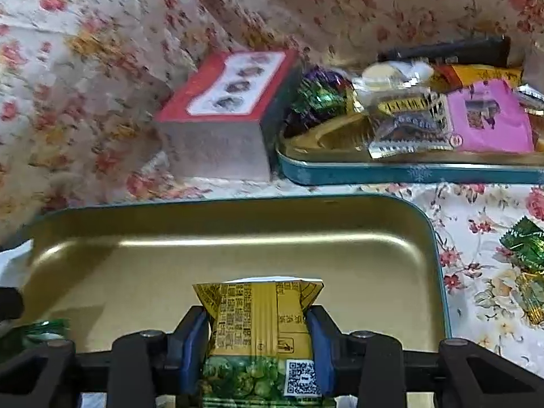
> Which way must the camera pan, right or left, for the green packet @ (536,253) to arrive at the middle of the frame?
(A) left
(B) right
(B) right
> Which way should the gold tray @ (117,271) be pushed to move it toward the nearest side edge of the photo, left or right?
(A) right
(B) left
(B) left
